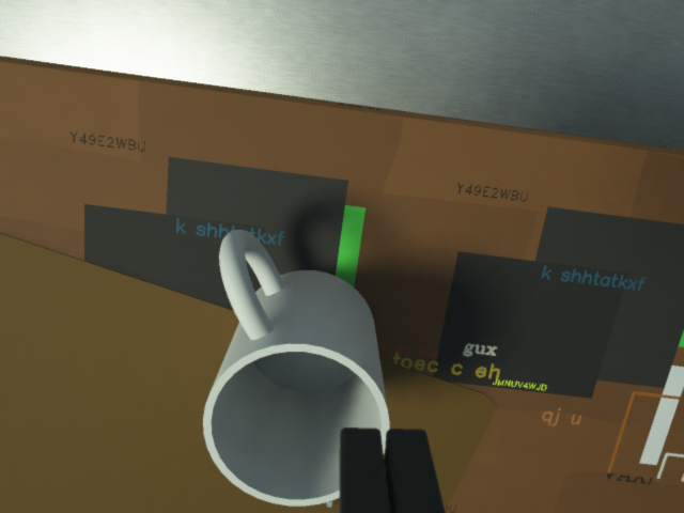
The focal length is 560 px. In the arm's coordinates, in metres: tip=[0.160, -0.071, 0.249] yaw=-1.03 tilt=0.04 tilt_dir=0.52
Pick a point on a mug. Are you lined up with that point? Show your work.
Mug: pixel (291, 392)
Where the gripper would land: (354, 222)
Gap right in the image ~ -0.030 m
Gap up in the image ~ -0.091 m
Image right, in the arm's axes = (cos(yaw), sin(yaw)) = (cos(-1.03), sin(-1.03)) = (0.515, -0.857)
Image up, in the arm's axes = (-sin(yaw), cos(yaw)) = (0.857, 0.515)
Move = gap right * image right + gap up * image up = -0.030 * (0.515, -0.857) + (-0.091) * (0.857, 0.515) = (-0.093, -0.021) m
Goal = tip + move = (0.160, -0.071) + (-0.093, -0.021) = (0.067, -0.092) m
Distance to move = sqrt((-0.093)**2 + (-0.021)**2) = 0.095 m
Lined up (within 0.02 m)? 0.095 >= 0.02, so no
